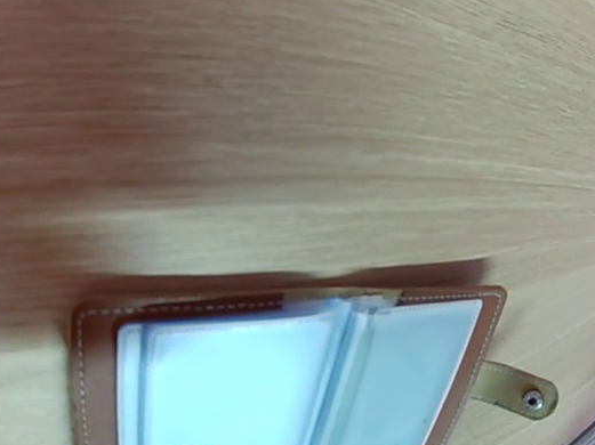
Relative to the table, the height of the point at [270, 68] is 0.0 centimeters.
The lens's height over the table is 10.3 centimeters.
